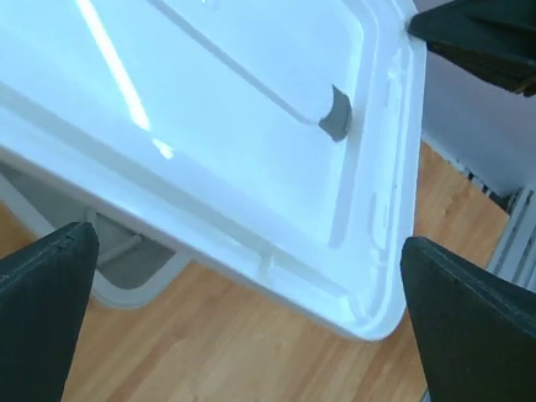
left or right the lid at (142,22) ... Left.
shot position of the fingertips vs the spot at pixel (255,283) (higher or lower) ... Higher.
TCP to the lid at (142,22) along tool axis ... 9.0 centimeters.
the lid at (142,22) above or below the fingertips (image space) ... Above.
